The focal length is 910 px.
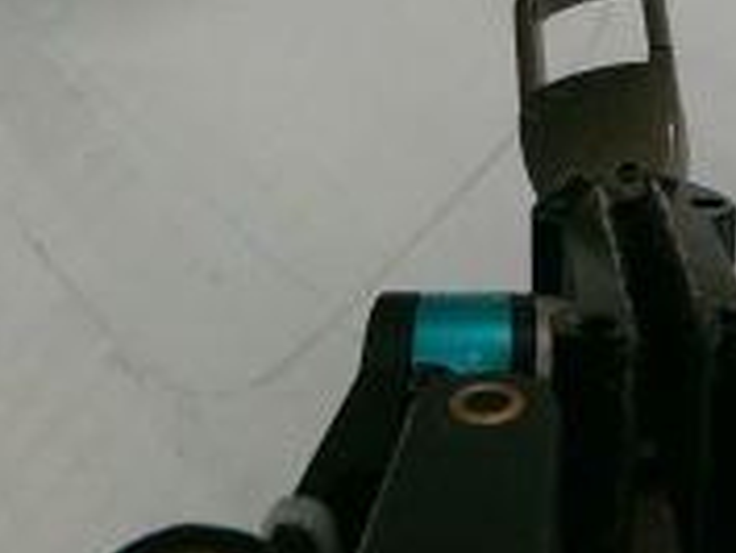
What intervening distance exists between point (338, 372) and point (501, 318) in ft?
0.355

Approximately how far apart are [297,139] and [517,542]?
6.70 inches

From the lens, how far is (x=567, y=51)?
19.9 cm

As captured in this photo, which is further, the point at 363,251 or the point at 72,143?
the point at 72,143

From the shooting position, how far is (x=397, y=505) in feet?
0.201

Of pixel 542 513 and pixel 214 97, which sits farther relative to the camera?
pixel 214 97

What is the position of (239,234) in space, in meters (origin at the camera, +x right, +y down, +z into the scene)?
(-0.028, -0.010, 0.215)

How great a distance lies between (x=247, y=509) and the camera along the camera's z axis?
0.632ft

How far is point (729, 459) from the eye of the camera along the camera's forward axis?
0.074m

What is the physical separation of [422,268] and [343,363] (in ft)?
0.085

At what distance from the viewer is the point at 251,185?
218 millimetres

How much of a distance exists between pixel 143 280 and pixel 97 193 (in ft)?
0.094

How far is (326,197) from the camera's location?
210mm

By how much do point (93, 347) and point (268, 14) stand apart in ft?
0.297

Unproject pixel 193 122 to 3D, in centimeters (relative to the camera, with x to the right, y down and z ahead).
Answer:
(-4.1, -3.8, 23.0)

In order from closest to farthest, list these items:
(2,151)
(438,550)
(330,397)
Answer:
(438,550)
(330,397)
(2,151)

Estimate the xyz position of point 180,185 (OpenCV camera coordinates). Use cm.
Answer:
(-4.3, -2.2, 22.5)

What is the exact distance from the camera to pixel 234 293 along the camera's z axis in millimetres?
210

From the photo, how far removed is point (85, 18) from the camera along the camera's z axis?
0.832 ft

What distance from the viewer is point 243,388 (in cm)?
20.2

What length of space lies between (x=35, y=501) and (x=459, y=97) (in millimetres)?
127

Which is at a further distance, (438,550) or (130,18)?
(130,18)

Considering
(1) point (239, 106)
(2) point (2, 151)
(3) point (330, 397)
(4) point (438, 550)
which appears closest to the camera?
(4) point (438, 550)
